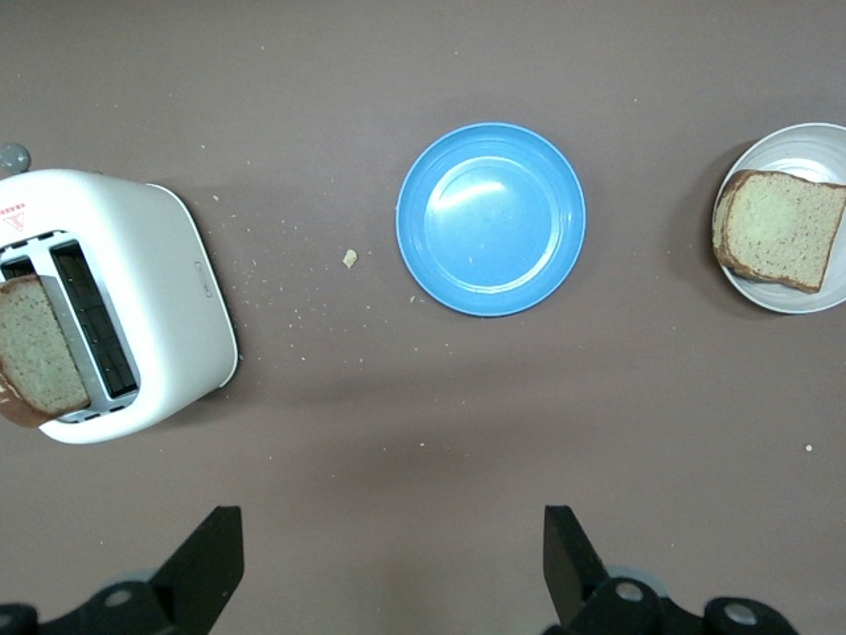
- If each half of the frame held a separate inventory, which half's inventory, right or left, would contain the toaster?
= left
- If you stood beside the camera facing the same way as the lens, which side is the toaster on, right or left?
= left
